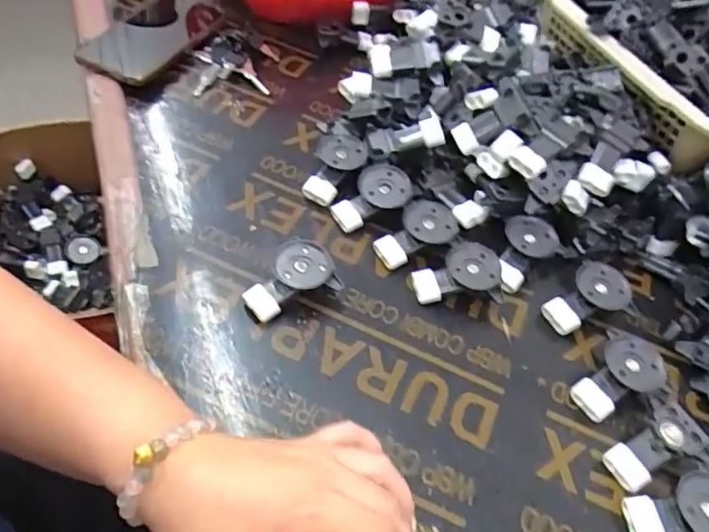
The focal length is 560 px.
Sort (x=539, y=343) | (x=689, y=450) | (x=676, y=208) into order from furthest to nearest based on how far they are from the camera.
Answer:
(x=676, y=208) → (x=539, y=343) → (x=689, y=450)

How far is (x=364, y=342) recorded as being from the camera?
411 mm

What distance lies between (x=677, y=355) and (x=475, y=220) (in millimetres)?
192

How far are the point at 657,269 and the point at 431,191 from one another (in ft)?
0.700

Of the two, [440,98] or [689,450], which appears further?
[440,98]

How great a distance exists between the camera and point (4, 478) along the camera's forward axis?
1.652ft

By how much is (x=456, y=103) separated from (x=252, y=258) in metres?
0.240

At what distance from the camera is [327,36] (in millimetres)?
606

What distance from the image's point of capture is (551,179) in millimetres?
456

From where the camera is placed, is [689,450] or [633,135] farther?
[633,135]

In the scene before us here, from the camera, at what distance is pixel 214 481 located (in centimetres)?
27.8

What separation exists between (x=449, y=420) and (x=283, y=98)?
0.363 metres

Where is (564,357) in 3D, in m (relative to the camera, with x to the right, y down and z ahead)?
(0.163, 0.071, 0.428)

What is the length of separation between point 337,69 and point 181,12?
0.256m

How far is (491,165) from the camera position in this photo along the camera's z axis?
483mm

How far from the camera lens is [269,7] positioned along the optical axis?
2.073 feet

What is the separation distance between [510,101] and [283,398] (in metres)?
0.306

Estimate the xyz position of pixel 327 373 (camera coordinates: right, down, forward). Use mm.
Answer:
(-19, 75, 389)

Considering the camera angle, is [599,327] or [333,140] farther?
[333,140]

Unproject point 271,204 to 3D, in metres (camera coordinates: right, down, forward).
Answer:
(-0.071, -0.052, 0.478)

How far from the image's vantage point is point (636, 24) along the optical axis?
0.519 metres

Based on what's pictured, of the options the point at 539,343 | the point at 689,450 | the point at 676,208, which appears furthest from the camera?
the point at 676,208

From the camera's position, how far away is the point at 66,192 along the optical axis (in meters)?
0.804
